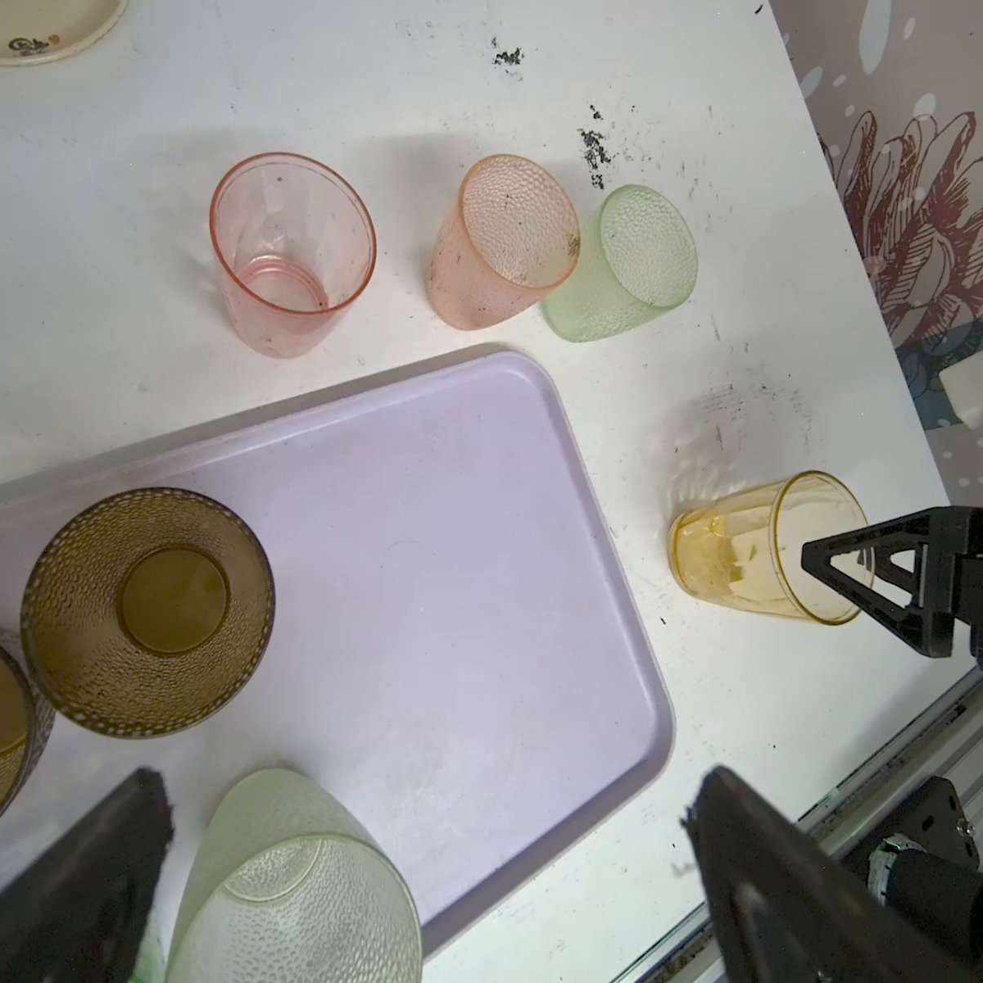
> The tray @ [413, 554], left or right of the fingertips, and how much? (in mm) Tell me briefly.
Should be 8 millimetres to the left.
> remaining gripper advance to the tray @ [413, 554]? (in mm) Tell me briefly.
207 millimetres along the approach axis.
